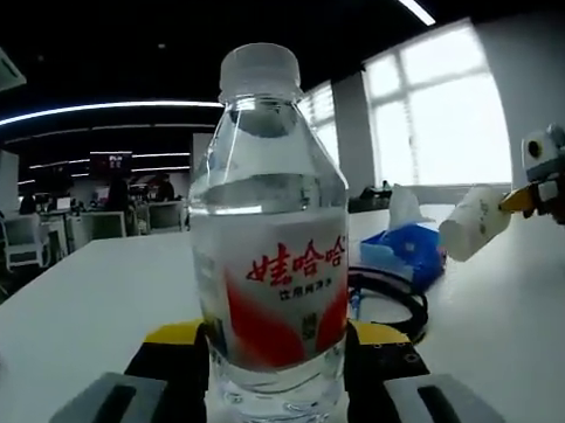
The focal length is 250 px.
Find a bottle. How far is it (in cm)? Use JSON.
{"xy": [267, 189], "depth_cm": 7.9}
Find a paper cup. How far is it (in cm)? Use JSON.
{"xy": [477, 219], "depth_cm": 20.2}
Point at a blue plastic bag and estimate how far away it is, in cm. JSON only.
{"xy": [407, 251], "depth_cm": 28.5}
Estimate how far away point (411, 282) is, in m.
0.253
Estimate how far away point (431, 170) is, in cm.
225.6
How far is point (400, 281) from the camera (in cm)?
25.5
